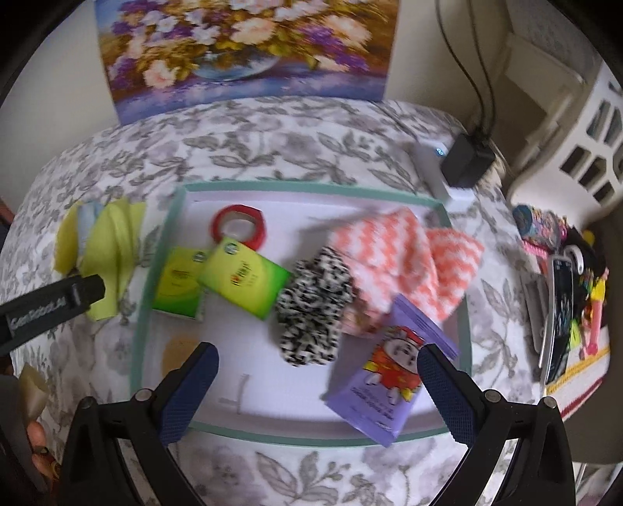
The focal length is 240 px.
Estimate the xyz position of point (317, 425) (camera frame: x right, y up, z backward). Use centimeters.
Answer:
(0.2, -12.6, -17.3)

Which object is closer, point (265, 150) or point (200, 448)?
point (200, 448)

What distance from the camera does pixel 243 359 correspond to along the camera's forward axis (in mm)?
191

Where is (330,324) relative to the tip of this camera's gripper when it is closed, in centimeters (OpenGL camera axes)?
(1.0, -0.1, -4.9)

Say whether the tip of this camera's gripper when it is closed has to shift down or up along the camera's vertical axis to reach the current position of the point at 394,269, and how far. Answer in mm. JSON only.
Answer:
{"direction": "up", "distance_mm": 41}

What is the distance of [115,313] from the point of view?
0.614ft

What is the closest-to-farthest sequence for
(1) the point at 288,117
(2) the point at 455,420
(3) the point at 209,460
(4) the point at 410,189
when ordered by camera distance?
(2) the point at 455,420 → (3) the point at 209,460 → (4) the point at 410,189 → (1) the point at 288,117

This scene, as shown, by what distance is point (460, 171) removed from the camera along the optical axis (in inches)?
8.75

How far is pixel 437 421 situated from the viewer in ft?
0.562

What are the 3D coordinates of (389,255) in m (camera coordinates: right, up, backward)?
(0.057, 0.014, -0.176)

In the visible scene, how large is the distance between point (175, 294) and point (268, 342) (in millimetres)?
93

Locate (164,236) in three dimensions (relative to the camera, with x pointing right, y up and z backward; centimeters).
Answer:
(-15.2, 3.8, -20.4)

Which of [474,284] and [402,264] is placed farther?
[474,284]

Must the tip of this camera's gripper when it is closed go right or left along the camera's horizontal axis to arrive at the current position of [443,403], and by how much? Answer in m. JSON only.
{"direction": "right", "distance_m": 0.050}

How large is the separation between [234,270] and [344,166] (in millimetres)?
197

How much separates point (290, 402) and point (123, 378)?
0.178 metres

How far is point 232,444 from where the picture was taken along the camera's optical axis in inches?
6.33

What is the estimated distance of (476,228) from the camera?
0.864 ft

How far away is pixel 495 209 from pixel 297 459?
0.408 meters

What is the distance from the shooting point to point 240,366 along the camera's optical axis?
0.617 feet

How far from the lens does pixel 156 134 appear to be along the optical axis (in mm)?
316

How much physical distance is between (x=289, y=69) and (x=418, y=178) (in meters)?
0.302

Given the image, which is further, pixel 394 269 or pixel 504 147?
pixel 504 147

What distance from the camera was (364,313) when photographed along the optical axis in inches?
7.44

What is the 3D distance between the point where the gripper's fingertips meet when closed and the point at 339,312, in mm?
65

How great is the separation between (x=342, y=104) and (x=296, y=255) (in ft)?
1.055

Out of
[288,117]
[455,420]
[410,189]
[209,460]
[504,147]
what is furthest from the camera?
[504,147]
